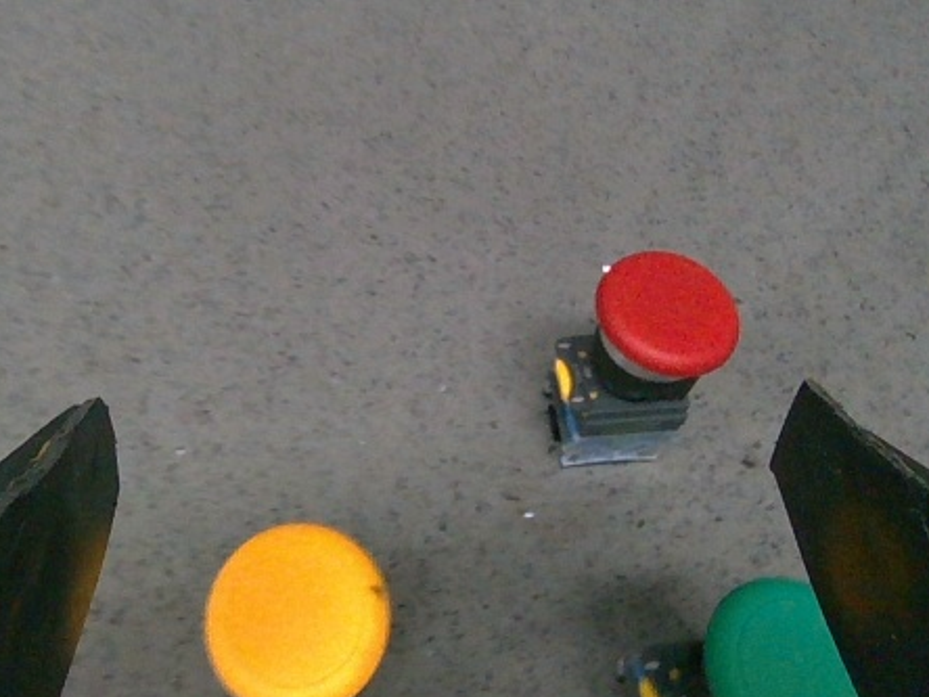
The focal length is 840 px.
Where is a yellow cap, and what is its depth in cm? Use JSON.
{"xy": [300, 603], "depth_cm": 17.3}
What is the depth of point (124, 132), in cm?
36.6
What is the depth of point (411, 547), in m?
0.255
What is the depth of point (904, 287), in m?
0.324
